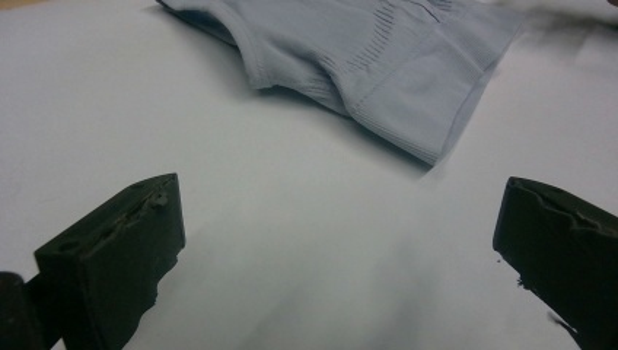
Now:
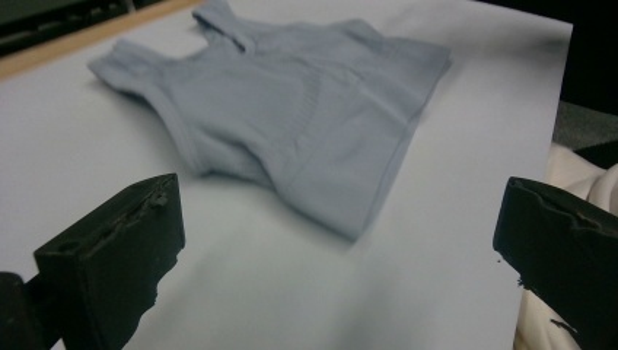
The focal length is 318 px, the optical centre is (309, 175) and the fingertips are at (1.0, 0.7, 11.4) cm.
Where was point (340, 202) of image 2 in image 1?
[413, 128]
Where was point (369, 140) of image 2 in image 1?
[443, 79]
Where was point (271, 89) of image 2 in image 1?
[342, 16]
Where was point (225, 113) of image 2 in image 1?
[294, 30]
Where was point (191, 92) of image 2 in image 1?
[259, 8]
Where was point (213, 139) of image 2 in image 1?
[282, 51]
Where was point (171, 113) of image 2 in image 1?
[238, 23]
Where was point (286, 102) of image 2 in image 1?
[357, 30]
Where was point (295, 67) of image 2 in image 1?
[366, 0]
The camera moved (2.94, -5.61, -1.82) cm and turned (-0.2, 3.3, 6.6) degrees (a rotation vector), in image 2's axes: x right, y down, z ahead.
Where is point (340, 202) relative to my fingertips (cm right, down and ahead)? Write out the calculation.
Match in image 1: (413, 128)
Lens distortion: small
Without the rotation = (413, 128) rotated by (0.2, -3.3, -6.6) degrees = (387, 117)
Shift in y = 117 - 202 = -85 px
Pixels from centre = 117 - 175 = -58 px
Depth = (focal length * move down - pixels from centre * move ahead) / shift = (318 * (-5.61) - (-58) * (-1.82)) / (-85) = (-1783.98 - 105.56) / (-85) = -1889.54 / (-85) = 22.2 cm
Right of the camera = (x - centre x) * depth / focal length = (340 - 309) * 22.2 / 318 = 2.2 cm
Down from the camera = (y - centre y) * depth / focal length = (202 - 175) * 22.2 / 318 = 1.9 cm
Offset = (right, down, depth) - fingertips = (2.2, 1.9, 22.2) - (1.0, 0.7, 11.4) = (1.2, 1.2, 10.8) cm
Would the fingertips close on that exact spot? no
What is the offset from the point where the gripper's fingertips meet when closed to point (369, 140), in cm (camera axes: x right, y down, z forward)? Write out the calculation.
Match in image 1: (443, 79)
Lens distortion: small
Without the rotation = (443, 79) rotated by (0.2, -3.3, -6.6) degrees = (410, 66)
Shift in y = 66 - 140 = -74 px
Pixels from centre = 66 - 175 = -109 px
Depth = (focal length * move down - pixels from centre * move ahead) / shift = (318 * (-5.61) - (-109) * (-1.82)) / (-74) = (-1783.98 - 198.38) / (-74) = -1982.36 / (-74) = 26.8 cm
Right of the camera = (x - centre x) * depth / focal length = (369 - 309) * 26.8 / 318 = 5.1 cm
Down from the camera = (y - centre y) * depth / focal length = (140 - 175) * 26.8 / 318 = -2.9 cm
Offset = (right, down, depth) - fingertips = (5.1, -2.9, 26.8) - (1.0, 0.7, 11.4) = (4.1, -3.6, 15.4) cm
Would the fingertips close on that exact spot? no
